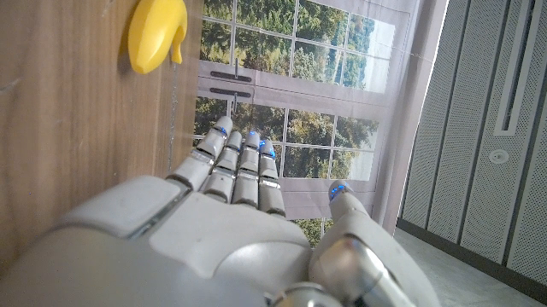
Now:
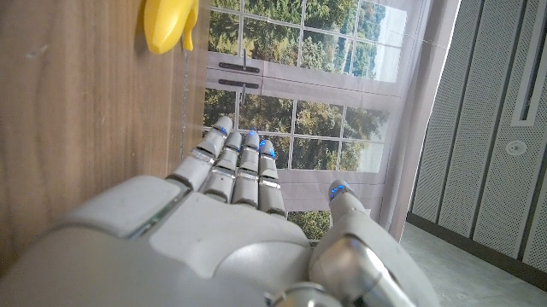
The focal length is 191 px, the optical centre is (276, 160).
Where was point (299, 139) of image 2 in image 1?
[291, 147]
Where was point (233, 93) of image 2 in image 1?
[225, 101]
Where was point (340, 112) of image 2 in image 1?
[331, 121]
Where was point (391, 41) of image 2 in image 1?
[379, 53]
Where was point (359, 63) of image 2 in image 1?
[349, 74]
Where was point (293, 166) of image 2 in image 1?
[285, 175]
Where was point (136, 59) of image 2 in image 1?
[119, 79]
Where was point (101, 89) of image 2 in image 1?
[79, 114]
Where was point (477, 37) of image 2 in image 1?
[461, 49]
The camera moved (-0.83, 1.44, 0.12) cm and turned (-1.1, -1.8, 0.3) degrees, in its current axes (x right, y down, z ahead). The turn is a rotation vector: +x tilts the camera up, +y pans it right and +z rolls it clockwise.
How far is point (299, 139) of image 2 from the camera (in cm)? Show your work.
In image 1: (291, 147)
Lens distortion: small
Corrected for the turn = (291, 147) rotated by (1.1, 1.8, -0.3) degrees = (297, 143)
Parallax in y = 143 - 139 = 4 px, too small to triangulate
Depth by eye ≈ 69.8 cm
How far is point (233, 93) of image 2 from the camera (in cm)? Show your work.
In image 1: (225, 101)
Lens distortion: small
Corrected for the turn = (225, 101) rotated by (1.1, 1.8, -0.3) degrees = (231, 98)
Parallax in y = 98 - 93 = 5 px, too small to triangulate
Depth by eye ≈ 61.9 cm
